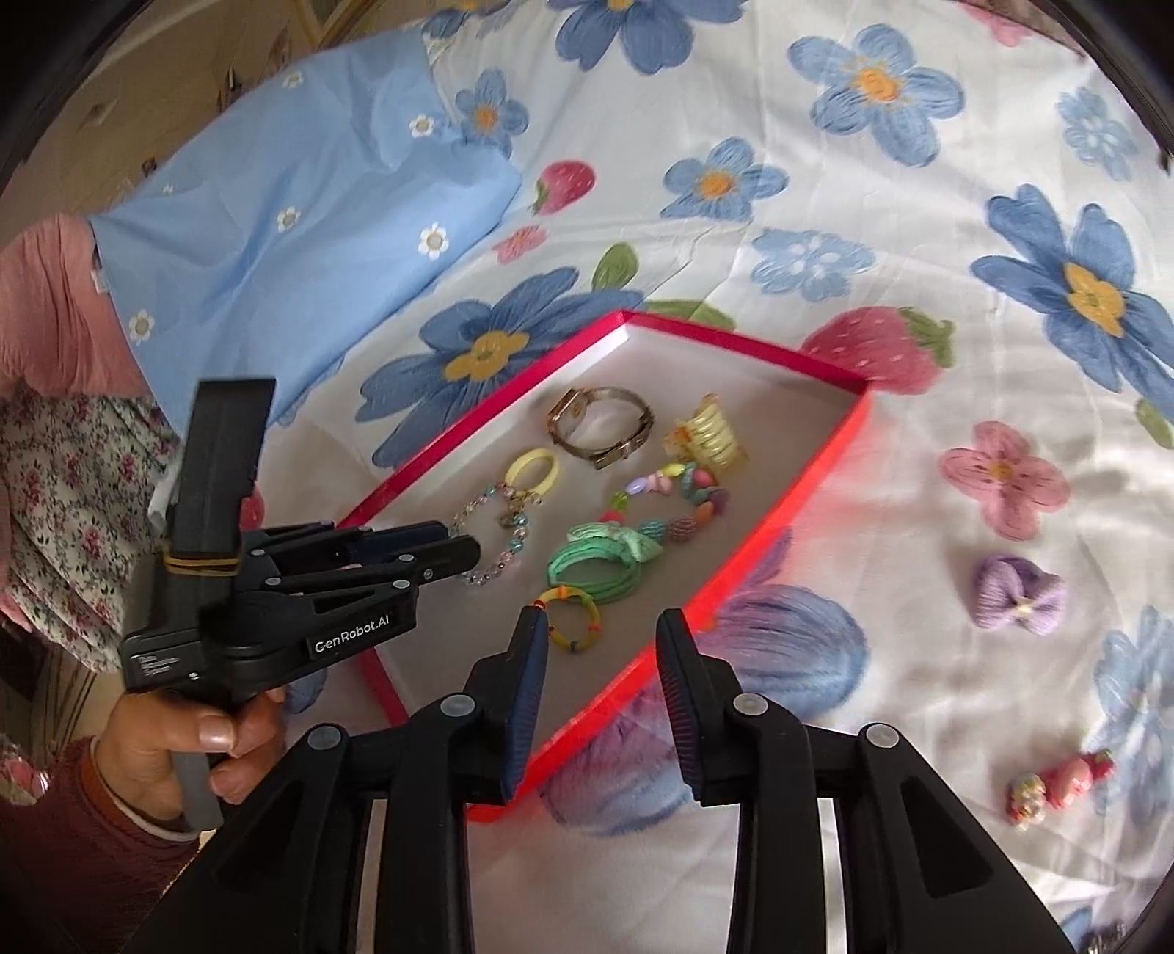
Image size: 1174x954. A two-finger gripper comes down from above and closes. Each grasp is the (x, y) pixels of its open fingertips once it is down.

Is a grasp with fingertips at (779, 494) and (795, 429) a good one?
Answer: No

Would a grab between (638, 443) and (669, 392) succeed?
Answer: No

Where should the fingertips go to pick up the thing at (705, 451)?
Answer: [[646, 477], [756, 422]]

